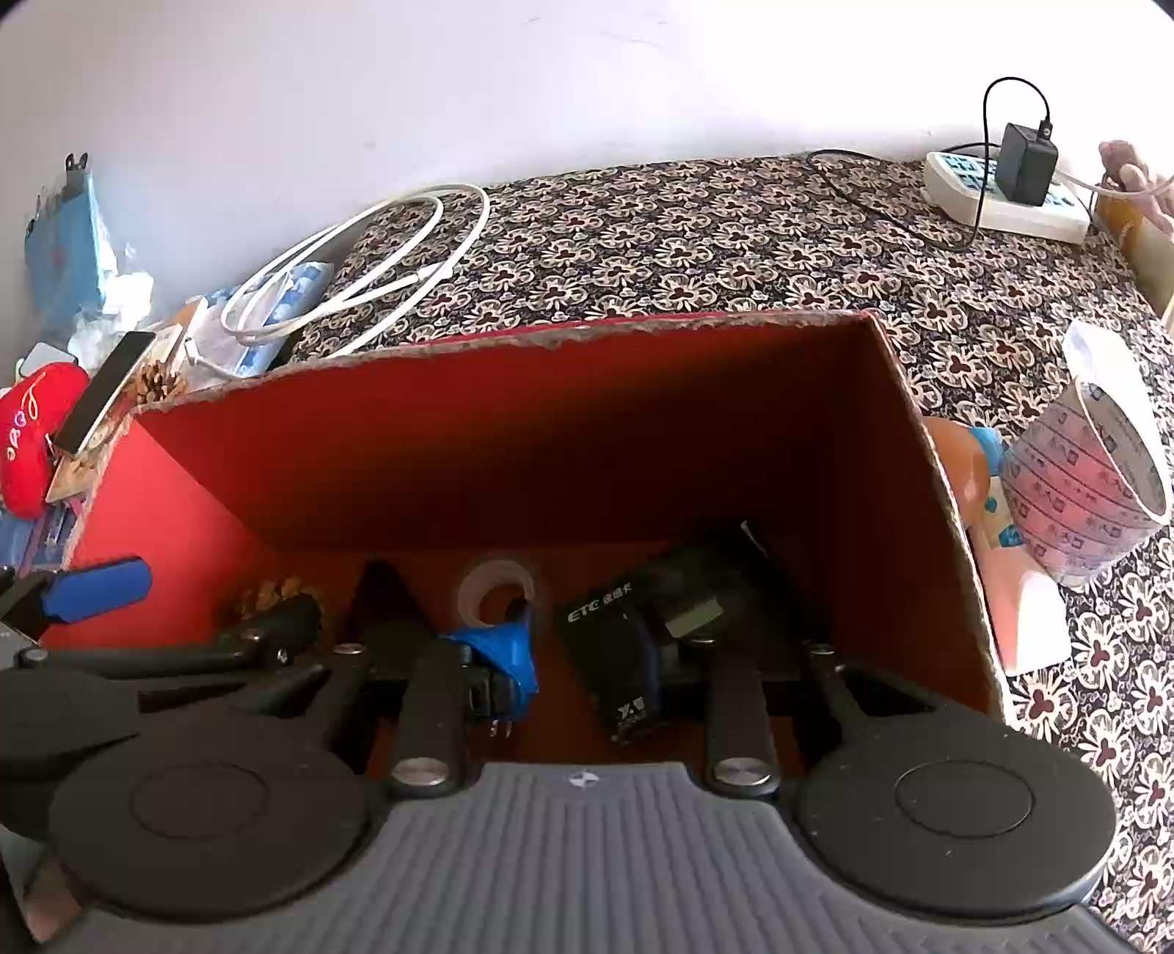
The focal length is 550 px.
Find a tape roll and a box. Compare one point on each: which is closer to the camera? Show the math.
Tape roll: pixel (499, 571), depth: about 23.3 cm
Box: pixel (569, 448), depth: about 19.1 cm
Compare the depths: 19.1 < 23.3
Closer to the camera: box
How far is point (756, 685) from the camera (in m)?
0.08
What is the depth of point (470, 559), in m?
0.25
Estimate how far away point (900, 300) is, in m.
0.31
